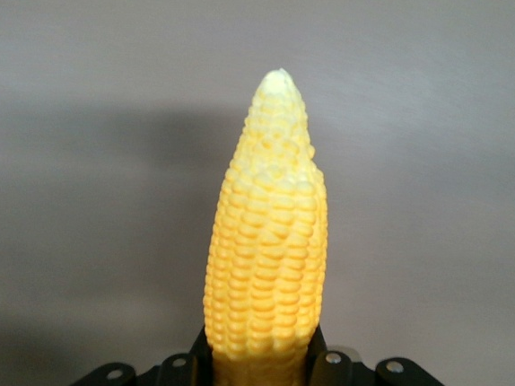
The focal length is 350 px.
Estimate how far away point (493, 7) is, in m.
0.212
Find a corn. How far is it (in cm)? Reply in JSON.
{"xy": [267, 251], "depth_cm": 10.8}
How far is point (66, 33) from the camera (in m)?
0.211
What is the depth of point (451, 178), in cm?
23.7
